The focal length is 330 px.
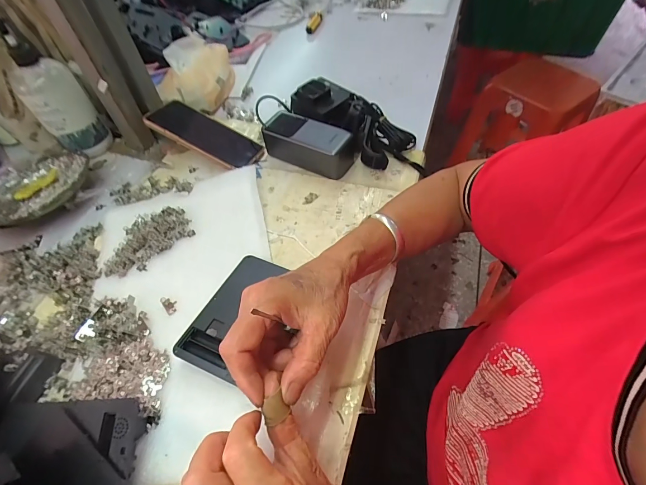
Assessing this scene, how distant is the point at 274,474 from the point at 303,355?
0.229ft

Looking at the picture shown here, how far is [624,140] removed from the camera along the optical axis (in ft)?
0.66

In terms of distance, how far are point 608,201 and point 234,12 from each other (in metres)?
0.93

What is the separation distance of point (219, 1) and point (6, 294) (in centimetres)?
80.8

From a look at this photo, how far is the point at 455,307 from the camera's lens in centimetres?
117.6

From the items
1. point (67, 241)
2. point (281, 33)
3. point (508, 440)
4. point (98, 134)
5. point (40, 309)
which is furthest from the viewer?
point (281, 33)

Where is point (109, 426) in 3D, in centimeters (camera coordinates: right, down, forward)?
(-17.7, 15.3, 27.4)

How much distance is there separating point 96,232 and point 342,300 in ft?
1.19

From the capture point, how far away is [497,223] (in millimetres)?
323

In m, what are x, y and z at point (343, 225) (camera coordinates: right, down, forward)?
(0.027, -0.022, 0.419)

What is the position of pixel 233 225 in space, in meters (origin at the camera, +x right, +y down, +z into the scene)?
(-0.112, -0.021, 0.416)

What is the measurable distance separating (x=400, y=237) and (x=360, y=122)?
0.21 metres

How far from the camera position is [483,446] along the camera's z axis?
0.970 feet

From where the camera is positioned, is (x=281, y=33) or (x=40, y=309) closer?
(x=40, y=309)

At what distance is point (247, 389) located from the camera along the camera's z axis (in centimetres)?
21.9

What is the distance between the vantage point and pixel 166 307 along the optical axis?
360mm

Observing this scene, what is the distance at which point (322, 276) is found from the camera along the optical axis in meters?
0.26

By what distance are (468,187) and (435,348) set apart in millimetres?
258

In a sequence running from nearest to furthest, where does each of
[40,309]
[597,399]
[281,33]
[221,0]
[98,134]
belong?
[597,399] → [40,309] → [98,134] → [281,33] → [221,0]

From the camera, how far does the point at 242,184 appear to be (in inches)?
17.49

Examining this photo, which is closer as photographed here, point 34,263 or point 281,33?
point 34,263

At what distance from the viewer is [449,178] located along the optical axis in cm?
38.8

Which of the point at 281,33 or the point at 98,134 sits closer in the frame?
the point at 98,134
